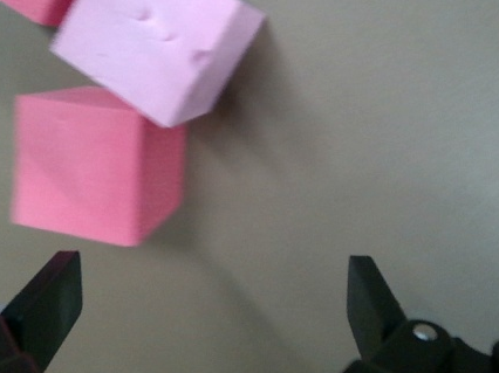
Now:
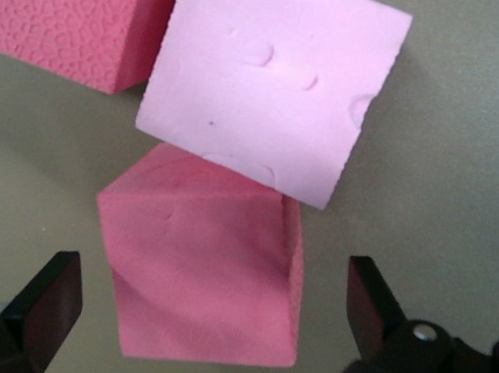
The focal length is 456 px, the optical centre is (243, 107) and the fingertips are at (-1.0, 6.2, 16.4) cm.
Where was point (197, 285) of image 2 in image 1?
[74, 173]
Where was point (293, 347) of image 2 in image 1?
[137, 232]
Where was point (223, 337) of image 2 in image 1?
[85, 216]
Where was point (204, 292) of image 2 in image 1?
[78, 179]
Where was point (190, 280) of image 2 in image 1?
[70, 168]
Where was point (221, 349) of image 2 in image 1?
[83, 225]
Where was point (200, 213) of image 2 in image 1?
[83, 119]
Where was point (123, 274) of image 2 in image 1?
[25, 157]
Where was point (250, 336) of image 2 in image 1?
[103, 217]
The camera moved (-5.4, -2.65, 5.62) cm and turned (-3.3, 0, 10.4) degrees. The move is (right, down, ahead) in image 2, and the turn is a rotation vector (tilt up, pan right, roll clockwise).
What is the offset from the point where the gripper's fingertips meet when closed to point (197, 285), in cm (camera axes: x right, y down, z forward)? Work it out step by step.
Match in image 1: (74, 173)
Lens distortion: small
Corrected for the turn = (74, 173) rotated by (3.3, 0, -10.4) degrees = (88, 176)
Shift in x = 88 - 197 = -109 px
Pixels from centre = 88 - 243 = -155 px
Depth = (focal length × move right - pixels from centre × move ahead) / shift = (456 × (-5.4) - (-155) × 5.62) / (-109) = (-2462.4 - (-871.1)) / (-109) = -1591.3 / (-109) = 14.6 cm
Right of the camera = (x - centre x) × depth / focal length = (197 - 243) × 14.6 / 456 = -1.5 cm
Down from the camera = (y - centre y) × depth / focal length = (285 - 107) × 14.6 / 456 = 5.7 cm
From the fingertips = (right, down, depth) - fingertips = (-1.5, 5.7, 14.6) - (-1.0, 6.2, 16.4) = (-0.5, -0.5, -1.8) cm
Is that point where the fingertips would close? yes
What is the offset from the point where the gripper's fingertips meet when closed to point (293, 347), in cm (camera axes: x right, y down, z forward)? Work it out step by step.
Match in image 1: (137, 232)
Lens distortion: small
Corrected for the turn = (137, 232) rotated by (3.3, 0, -10.4) degrees = (160, 221)
Shift in x = 160 - 293 = -133 px
Pixels from centre = 160 - 243 = -83 px
Depth = (focal length × move right - pixels from centre × move ahead) / shift = (456 × (-5.4) - (-83) × 5.62) / (-133) = (-2462.4 - (-466.46)) / (-133) = -1995.94 / (-133) = 15.0 cm
Right of the camera = (x - centre x) × depth / focal length = (293 - 243) × 15.0 / 456 = 1.6 cm
Down from the camera = (y - centre y) × depth / focal length = (347 - 107) × 15.0 / 456 = 7.9 cm
From the fingertips = (right, down, depth) - fingertips = (1.6, 7.9, 15.0) - (-1.0, 6.2, 16.4) = (2.6, 1.7, -1.4) cm
Is that point where the fingertips would close? maybe
